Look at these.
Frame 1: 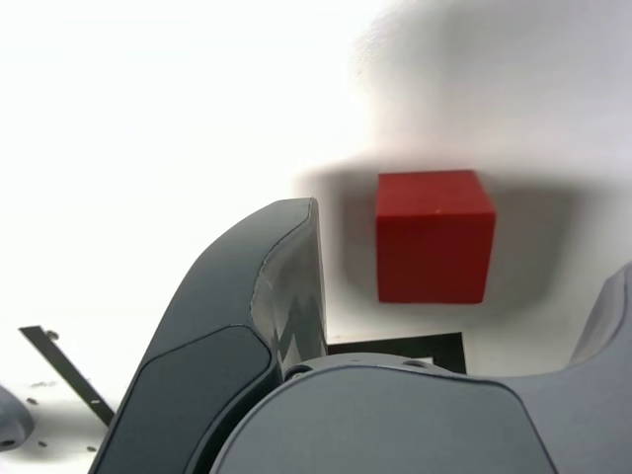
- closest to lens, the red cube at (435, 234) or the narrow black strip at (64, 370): red cube
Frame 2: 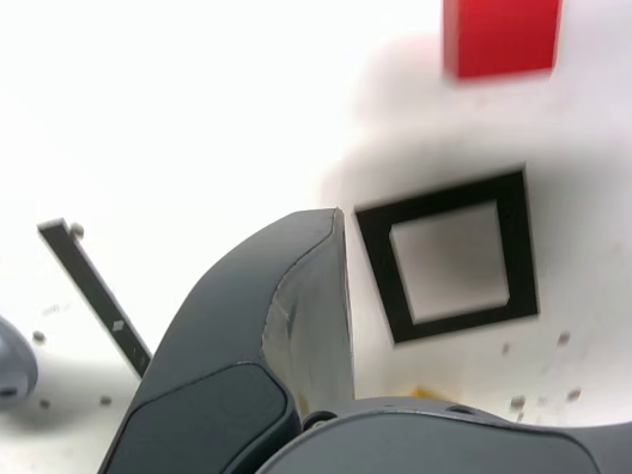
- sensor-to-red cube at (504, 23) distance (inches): 7
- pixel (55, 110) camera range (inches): 10
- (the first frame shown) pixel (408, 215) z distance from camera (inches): 5
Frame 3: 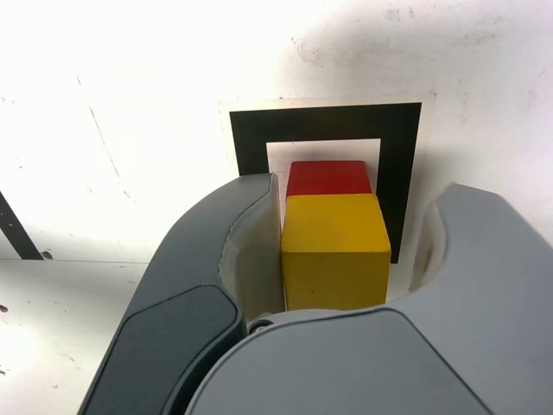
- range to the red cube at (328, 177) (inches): 7
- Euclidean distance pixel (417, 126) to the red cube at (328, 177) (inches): 2
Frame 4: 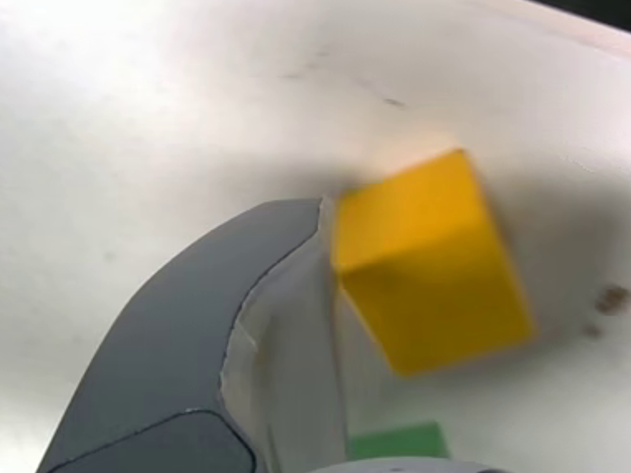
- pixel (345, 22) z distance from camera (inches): 7
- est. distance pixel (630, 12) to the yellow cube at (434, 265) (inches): 3
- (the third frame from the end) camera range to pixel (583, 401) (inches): 13
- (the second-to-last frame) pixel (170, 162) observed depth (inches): 8
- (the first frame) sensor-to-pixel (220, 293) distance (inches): 3
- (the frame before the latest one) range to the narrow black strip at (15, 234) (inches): 10
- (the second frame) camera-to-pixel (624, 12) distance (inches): 8
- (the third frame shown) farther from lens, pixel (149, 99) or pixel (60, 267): pixel (60, 267)
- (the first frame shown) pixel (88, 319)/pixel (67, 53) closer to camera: pixel (67, 53)
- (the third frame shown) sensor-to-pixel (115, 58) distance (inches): 7
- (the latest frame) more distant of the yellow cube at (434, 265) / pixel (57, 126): pixel (57, 126)
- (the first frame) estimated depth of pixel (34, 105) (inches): 7
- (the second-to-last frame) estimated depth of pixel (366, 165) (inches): 7
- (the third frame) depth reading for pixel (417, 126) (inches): 7
